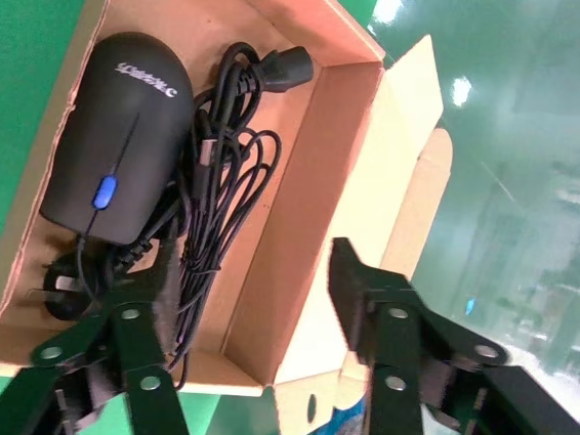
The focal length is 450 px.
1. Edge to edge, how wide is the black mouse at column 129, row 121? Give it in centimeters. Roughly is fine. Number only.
6
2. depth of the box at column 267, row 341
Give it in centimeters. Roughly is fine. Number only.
33
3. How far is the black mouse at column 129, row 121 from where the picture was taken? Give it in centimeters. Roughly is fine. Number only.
22
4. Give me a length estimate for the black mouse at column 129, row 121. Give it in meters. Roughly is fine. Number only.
0.10
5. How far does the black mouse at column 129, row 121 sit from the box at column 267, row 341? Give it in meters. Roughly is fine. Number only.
0.19
